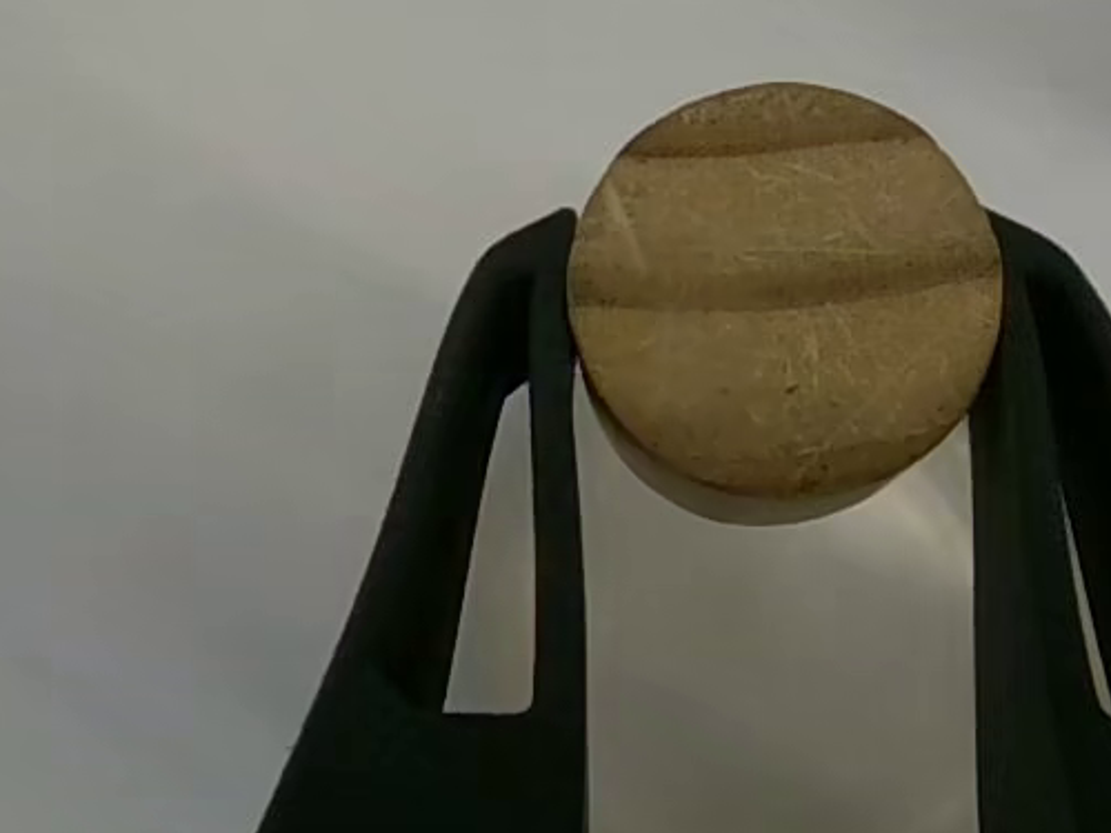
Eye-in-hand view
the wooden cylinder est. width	36 millimetres
